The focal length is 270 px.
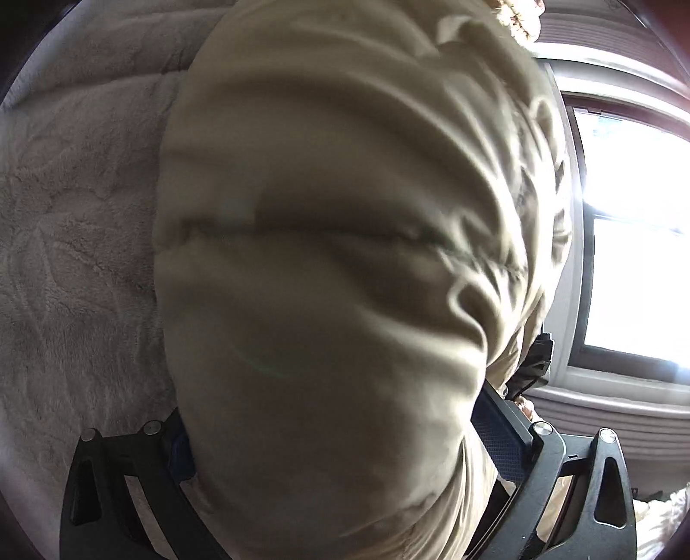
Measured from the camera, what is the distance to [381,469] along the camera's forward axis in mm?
55

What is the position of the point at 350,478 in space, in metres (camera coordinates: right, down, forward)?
(0.001, 0.046, 0.054)

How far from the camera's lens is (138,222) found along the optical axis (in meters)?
0.08

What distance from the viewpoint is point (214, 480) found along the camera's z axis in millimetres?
60

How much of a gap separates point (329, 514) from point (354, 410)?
0.04 m

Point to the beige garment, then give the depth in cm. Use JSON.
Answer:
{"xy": [337, 267], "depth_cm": 5.5}

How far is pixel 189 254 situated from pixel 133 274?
0.05 meters

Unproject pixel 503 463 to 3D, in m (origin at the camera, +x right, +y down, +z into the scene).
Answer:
(0.056, 0.060, 0.067)

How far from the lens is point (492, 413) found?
82mm

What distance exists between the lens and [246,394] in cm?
5.7

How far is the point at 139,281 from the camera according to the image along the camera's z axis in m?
0.08

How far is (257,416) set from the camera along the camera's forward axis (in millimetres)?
56

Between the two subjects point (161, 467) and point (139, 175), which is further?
point (139, 175)

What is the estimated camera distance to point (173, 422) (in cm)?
6.8

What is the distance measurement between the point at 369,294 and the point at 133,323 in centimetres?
9.6

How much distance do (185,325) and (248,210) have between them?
0.04 metres

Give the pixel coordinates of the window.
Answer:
(634, 241)
